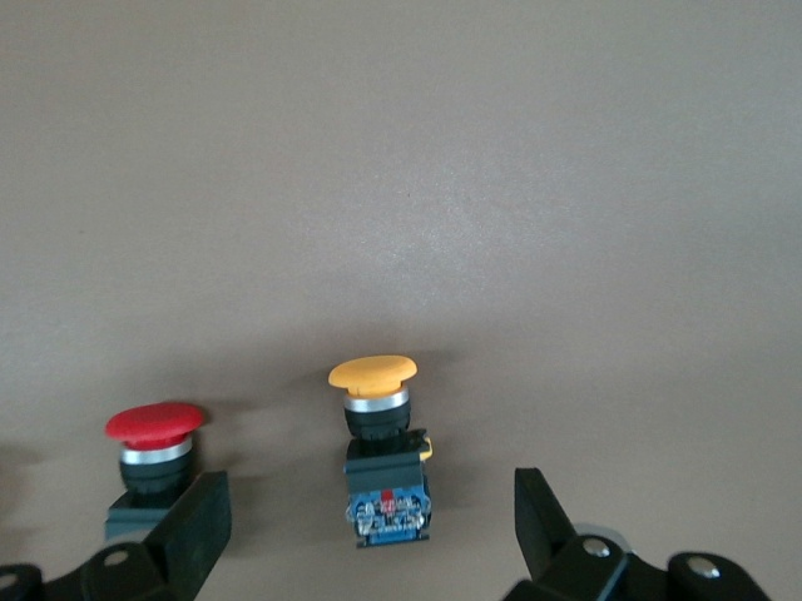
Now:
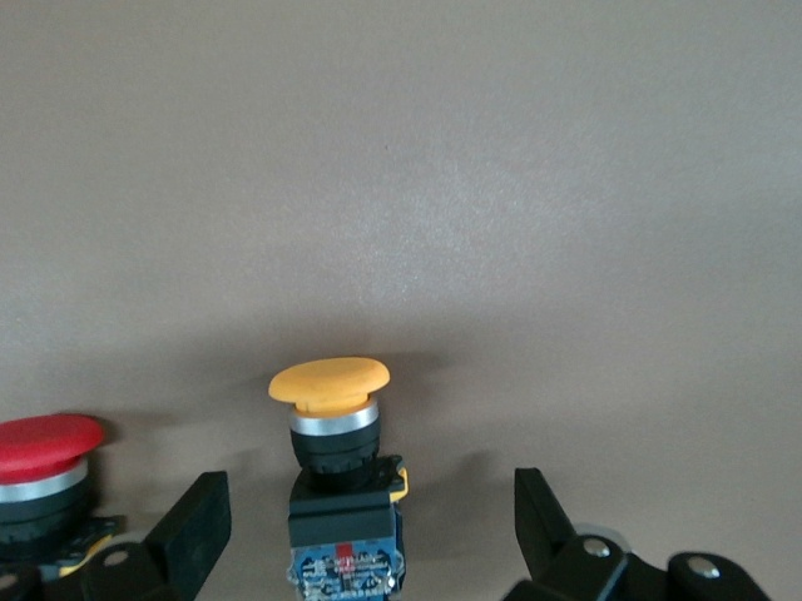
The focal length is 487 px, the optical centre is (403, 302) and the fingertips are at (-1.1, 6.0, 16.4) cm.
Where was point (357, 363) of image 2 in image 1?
[393, 359]
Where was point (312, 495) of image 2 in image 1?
[362, 455]
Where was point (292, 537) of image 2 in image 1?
[349, 486]
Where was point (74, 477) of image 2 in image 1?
[184, 448]
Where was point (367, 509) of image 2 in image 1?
[402, 465]
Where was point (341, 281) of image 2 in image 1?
[377, 297]
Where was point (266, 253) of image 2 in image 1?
[318, 278]
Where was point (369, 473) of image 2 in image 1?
[403, 440]
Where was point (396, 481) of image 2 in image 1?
[423, 445]
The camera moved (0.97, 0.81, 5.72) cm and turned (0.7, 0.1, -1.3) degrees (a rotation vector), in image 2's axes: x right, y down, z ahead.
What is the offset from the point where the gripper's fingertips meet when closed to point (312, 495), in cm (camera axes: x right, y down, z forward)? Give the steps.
Same point in image 1: (362, 455)
Lens distortion: small
Corrected for the turn = (362, 455) rotated by (-0.7, -0.1, 1.3) degrees = (357, 461)
Disparity in x = 357 - 312 = 45 px
Pixels from centre = 357 - 403 = -46 px
Depth = (focal length * move right - pixels from centre * move ahead) / disparity = (487 * 0.97 - (-46) * 5.72) / 45 = (472.39 - (-263.12)) / 45 = 735.51 / 45 = 16.3 cm
Right of the camera = (x - centre x) * depth / focal length = (312 - 403) * 16.3 / 487 = -3.0 cm
Down from the camera = (y - centre y) * depth / focal length = (495 - 302) * 16.3 / 487 = 6.5 cm
Offset = (right, down, depth) - fingertips = (-3.0, 6.5, 16.3) - (-1.1, 6.0, 16.4) = (-1.9, 0.5, -0.1) cm
Between the fingers? maybe
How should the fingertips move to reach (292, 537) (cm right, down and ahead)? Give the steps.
Same point in image 1: (349, 486)
Lens distortion: small
Corrected for the turn = (349, 486) rotated by (-0.7, -0.1, 1.3) degrees = (344, 492)
Disparity in x = 344 - 292 = 52 px
Pixels from centre = 344 - 403 = -59 px
Depth = (focal length * move right - pixels from centre * move ahead) / disparity = (487 * 0.97 - (-59) * 5.72) / 52 = (472.39 - (-337.48)) / 52 = 809.87 / 52 = 15.6 cm
Right of the camera = (x - centre x) * depth / focal length = (292 - 403) * 15.6 / 487 = -3.6 cm
Down from the camera = (y - centre y) * depth / focal length = (537 - 302) * 15.6 / 487 = 7.5 cm
Offset = (right, down, depth) - fingertips = (-3.6, 7.5, 15.6) - (-1.1, 6.0, 16.4) = (-2.5, 1.5, -0.8) cm
Between the fingers? maybe
